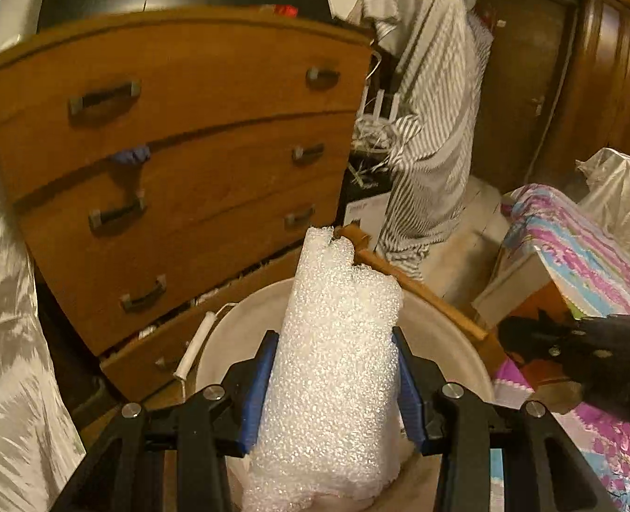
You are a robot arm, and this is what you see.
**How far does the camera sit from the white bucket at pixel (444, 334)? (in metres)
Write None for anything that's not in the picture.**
0.244 meters.

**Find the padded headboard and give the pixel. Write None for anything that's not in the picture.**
None

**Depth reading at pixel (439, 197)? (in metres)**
1.180 meters.

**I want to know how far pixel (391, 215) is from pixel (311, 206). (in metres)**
0.411 meters.

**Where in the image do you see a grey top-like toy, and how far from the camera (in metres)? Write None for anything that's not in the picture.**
None

